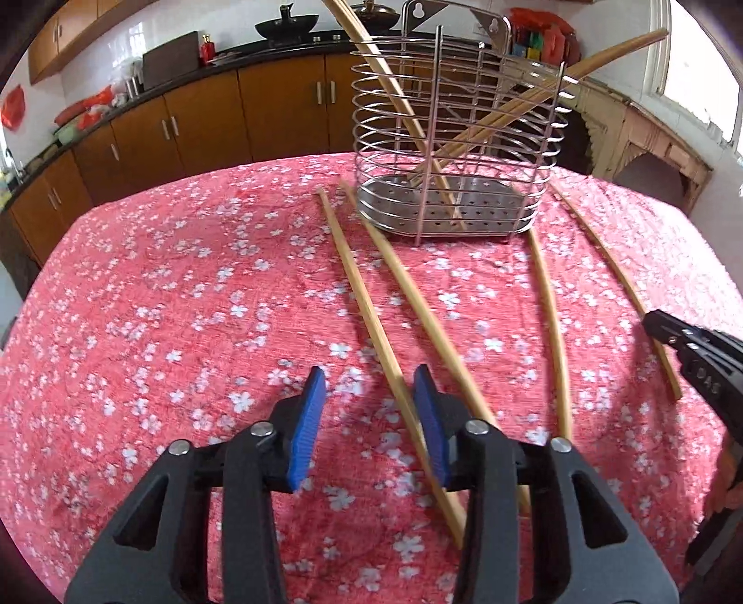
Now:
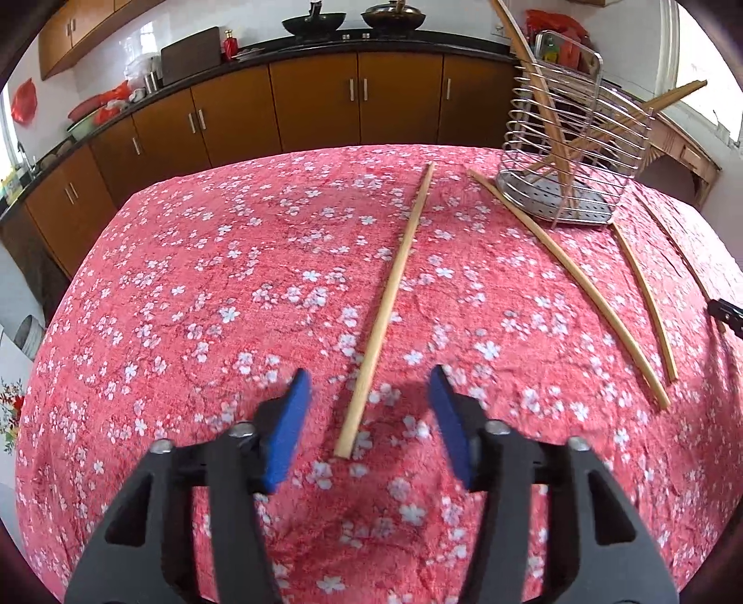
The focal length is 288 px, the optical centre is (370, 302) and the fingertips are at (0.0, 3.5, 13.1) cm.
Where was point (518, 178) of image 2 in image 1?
[392, 184]
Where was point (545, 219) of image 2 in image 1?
[406, 234]
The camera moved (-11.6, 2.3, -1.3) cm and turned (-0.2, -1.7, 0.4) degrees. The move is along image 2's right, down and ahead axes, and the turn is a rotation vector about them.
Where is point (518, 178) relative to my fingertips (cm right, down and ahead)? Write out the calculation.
Same point in image 1: (392, 184)
Lens distortion: too large to triangulate
Estimated depth ≈ 22.2 cm
Right of the camera ≈ 13.6 cm
Down from the camera ≈ -11.4 cm
From the fingertips = (right, down, depth) − fingertips = (13.6, -11.4, 22.2) − (0.0, 3.5, 13.1) = (13.6, -14.9, 9.1) cm
Between the fingers? no
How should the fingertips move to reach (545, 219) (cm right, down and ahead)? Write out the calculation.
Same point in image 1: (406, 234)
Lens distortion: too large to triangulate
Estimated depth ≈ 19.6 cm
Right of the camera ≈ 14.3 cm
Down from the camera ≈ -6.8 cm
From the fingertips = (right, down, depth) − fingertips = (14.3, -6.8, 19.6) − (0.0, 3.5, 13.1) = (14.3, -10.3, 6.5) cm
Between the fingers? no
